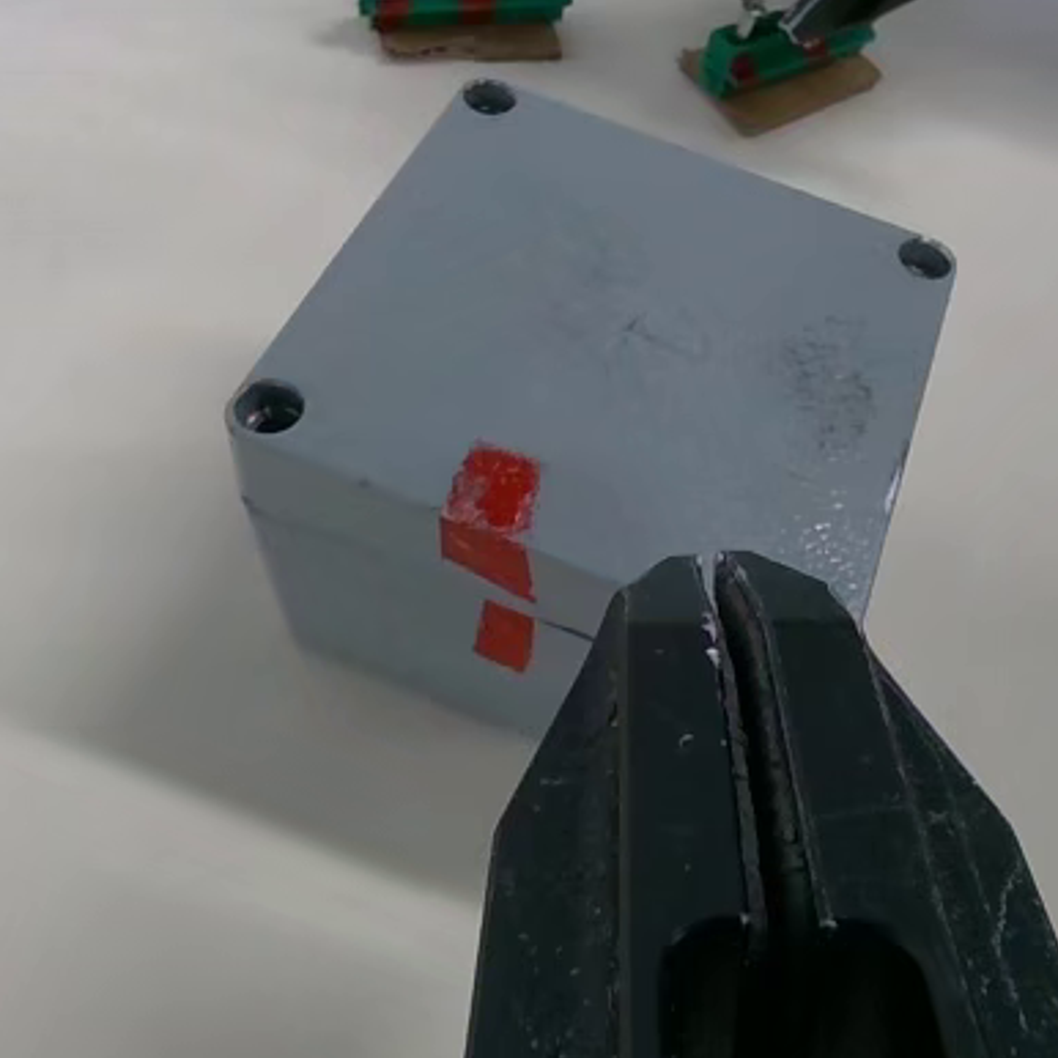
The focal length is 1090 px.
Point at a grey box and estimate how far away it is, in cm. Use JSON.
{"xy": [590, 354], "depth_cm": 13.2}
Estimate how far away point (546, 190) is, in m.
0.147
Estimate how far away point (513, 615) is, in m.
0.130
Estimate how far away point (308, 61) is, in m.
0.235
